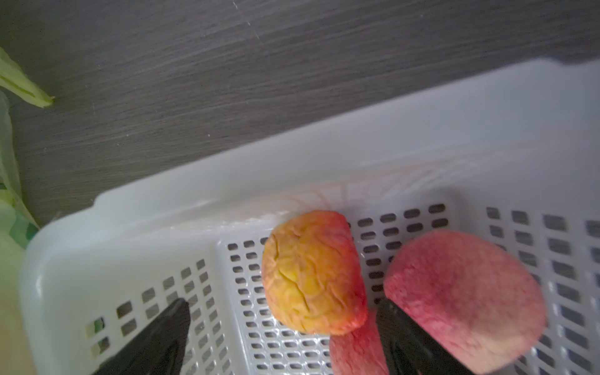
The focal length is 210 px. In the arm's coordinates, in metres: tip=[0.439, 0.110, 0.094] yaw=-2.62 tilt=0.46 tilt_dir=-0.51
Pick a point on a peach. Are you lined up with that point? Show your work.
Peach: pixel (315, 293)
Spot straight below the gripper: (296, 295)
Offset right in the picture ≈ 0.010 m
Offset up in the picture ≈ 0.002 m
Picture right, in the arm's axes = (cos(yaw), sin(yaw)) = (cos(-2.62), sin(-2.62)) = (-0.867, -0.498)
Picture up, in the arm's axes = (-sin(yaw), cos(yaw)) = (0.498, -0.867)
Move = offset right × picture right + offset up × picture up = 0.010 × (-0.867, -0.498) + 0.002 × (0.498, -0.867) = (-0.008, -0.007) m
Target = tip + move = (0.439, 0.110) + (-0.008, -0.007) = (0.431, 0.103) m
Distance to move = √((-0.008)² + (-0.007)²) = 0.011 m
Lined up (within 0.02 m)? 0.011 < 0.02, so yes
